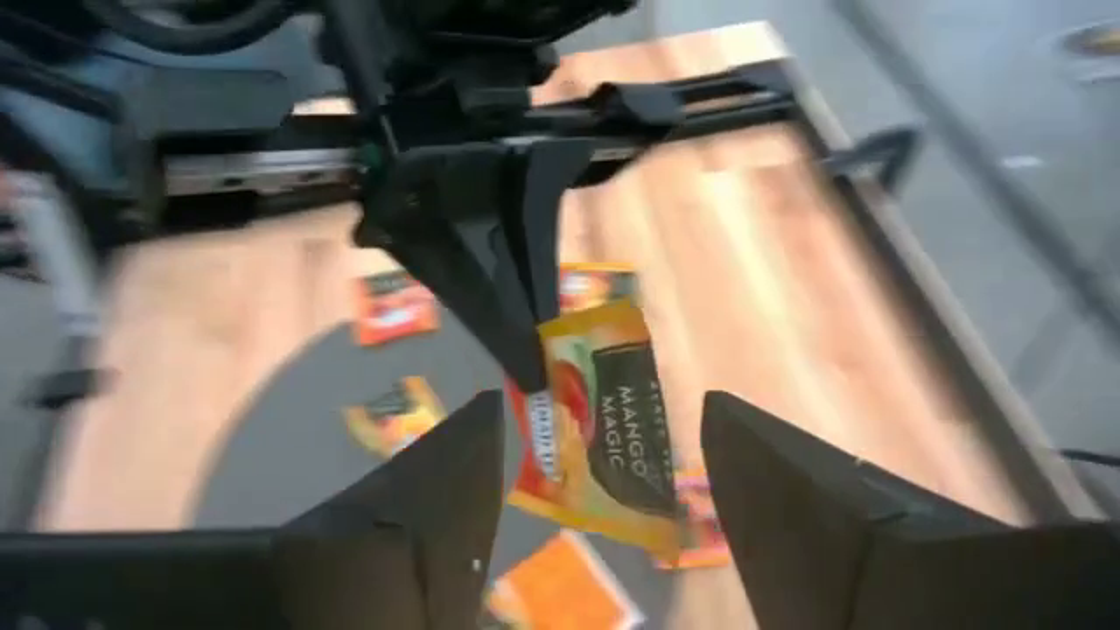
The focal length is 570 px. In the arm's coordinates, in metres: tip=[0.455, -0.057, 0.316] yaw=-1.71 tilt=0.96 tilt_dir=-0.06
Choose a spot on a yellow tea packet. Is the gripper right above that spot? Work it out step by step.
Yellow tea packet: pixel (611, 429)
Where the gripper would land: (613, 495)
Error right in the picture: about 0.000 m
Error up in the picture: about 0.016 m
Picture right, in the arm's axes = (cos(yaw), sin(yaw)) = (cos(-1.71), sin(-1.71)) = (-0.139, -0.990)
Picture up, in the arm's axes = (-sin(yaw), cos(yaw)) = (0.990, -0.139)
Move = error right * picture right + error up * picture up = 0.000 * (-0.139, -0.990) + 0.016 * (0.990, -0.139) = (0.016, -0.002) m
Target = tip + move = (0.455, -0.057) + (0.016, -0.002) = (0.471, -0.059) m
Length of the move = sqrt(0.016^2 + (-0.002)^2) = 0.016 m
Lined up (within 0.02 m)? 0.016 < 0.02, so yes
